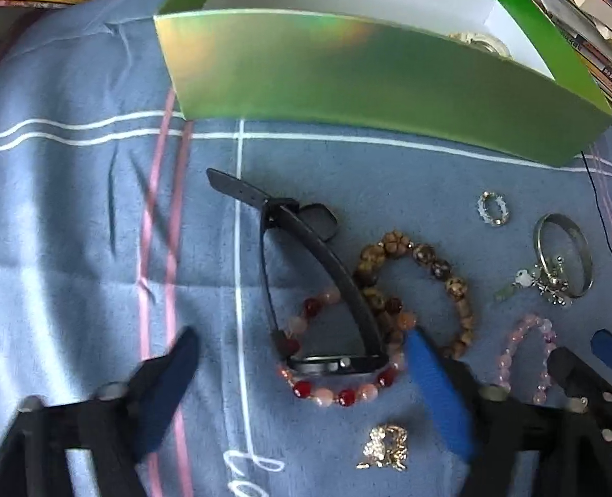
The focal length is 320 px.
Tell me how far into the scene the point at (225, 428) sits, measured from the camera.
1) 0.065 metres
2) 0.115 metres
2
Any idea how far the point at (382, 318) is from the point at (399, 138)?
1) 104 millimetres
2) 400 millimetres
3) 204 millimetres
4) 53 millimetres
1
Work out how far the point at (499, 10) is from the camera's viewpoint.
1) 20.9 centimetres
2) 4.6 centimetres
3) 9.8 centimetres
1
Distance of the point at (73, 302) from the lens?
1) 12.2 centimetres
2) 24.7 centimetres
1
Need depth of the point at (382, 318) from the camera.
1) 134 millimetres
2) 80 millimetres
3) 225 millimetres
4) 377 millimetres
1
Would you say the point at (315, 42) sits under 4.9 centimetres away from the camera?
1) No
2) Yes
1
